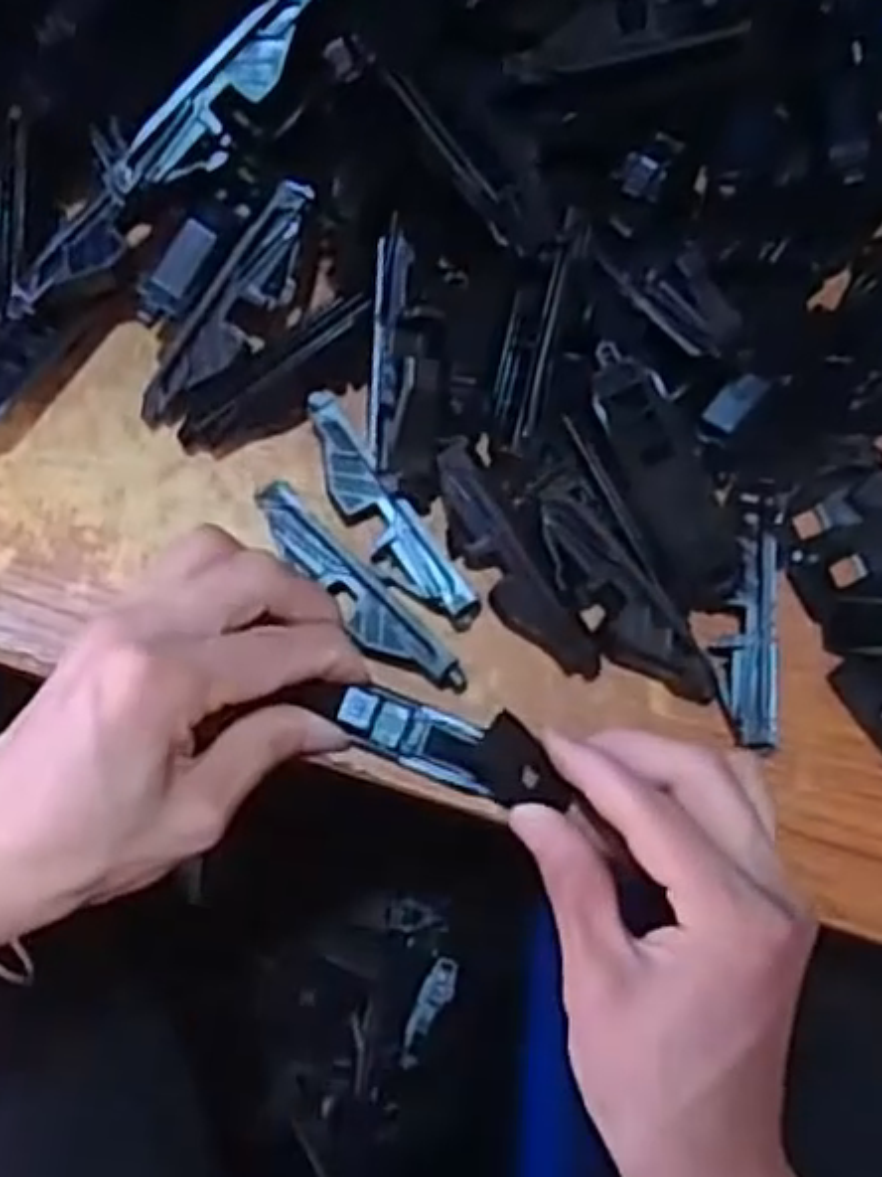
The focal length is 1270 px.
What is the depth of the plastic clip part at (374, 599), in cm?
38.1
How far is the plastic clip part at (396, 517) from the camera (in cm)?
38.5
